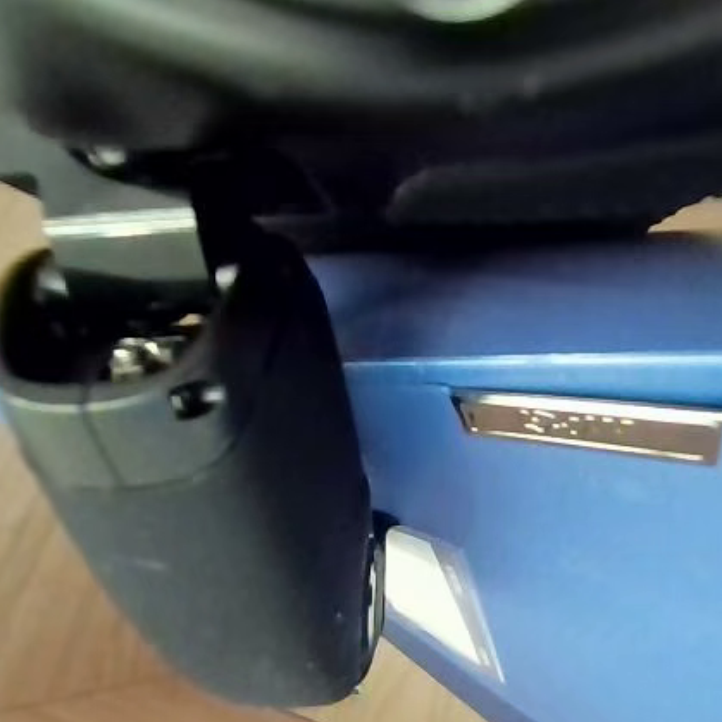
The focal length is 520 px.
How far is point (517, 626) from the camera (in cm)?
10.2
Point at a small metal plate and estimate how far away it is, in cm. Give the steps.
Pixel: (586, 428)
Edge pixels: (456, 409), (721, 438)
Apparent size = sqrt((721 - 456)^2 + (438 - 409)^2) = 267 px
True size: about 3.2 cm
Distance = focal length * true size / apparent size = 520 * 3.2 / 267 = 6.2 cm
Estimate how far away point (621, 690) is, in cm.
10.1
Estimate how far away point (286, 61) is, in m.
0.04
